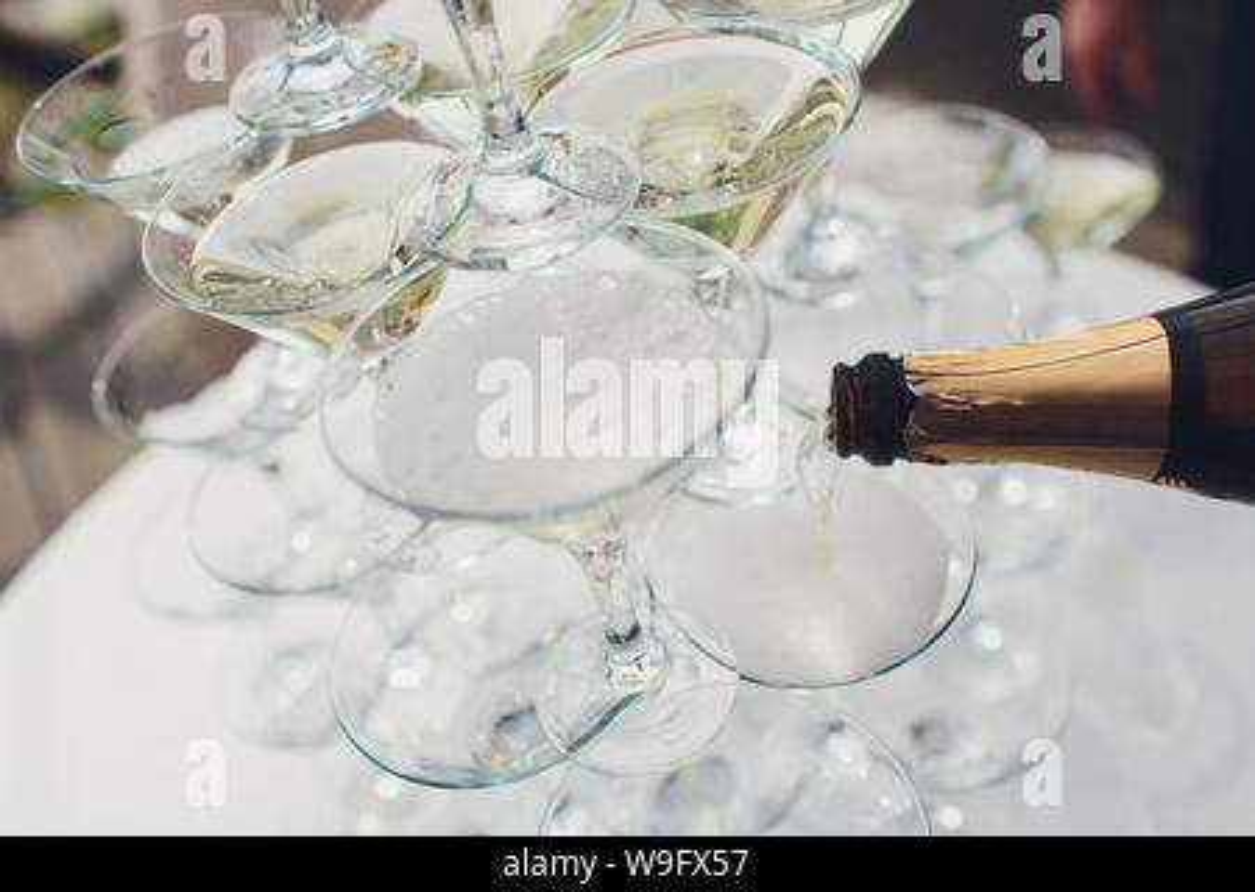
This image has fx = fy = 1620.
The distance between the lens and the bottle neck at (1047, 402) is 45 centimeters.
Of the glass rim at (564, 505) and the surface at (1030, 525), the more remote from the camera is the surface at (1030, 525).
The Euclidean distance from the martini glass at (578, 464) to the glass rim at (564, 505) measures 2 centimeters.
